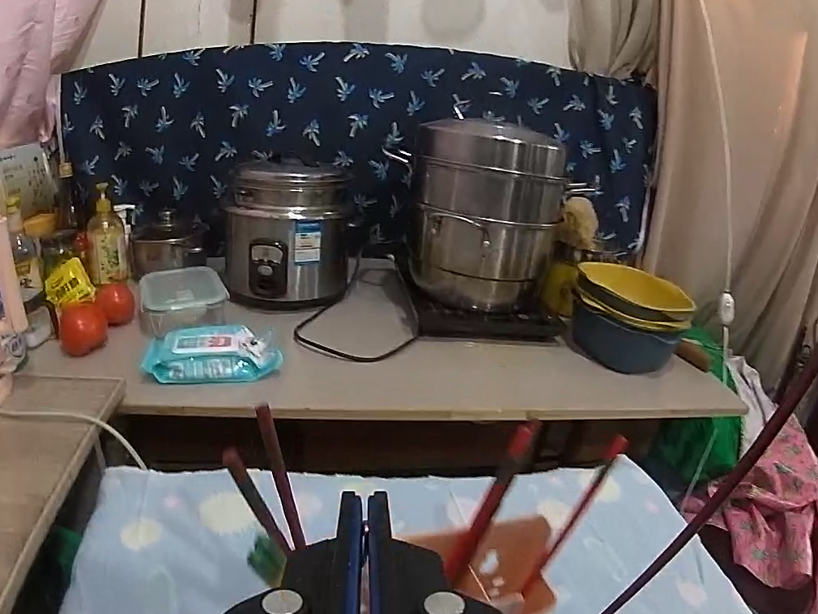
Estimate how far from the lens the chopstick located at 523,439 is.
30.6 cm, roughly.

Planning a pinch grasp: is the rice cooker located at 289,209 narrower than the 40 cm finger gap?
Yes

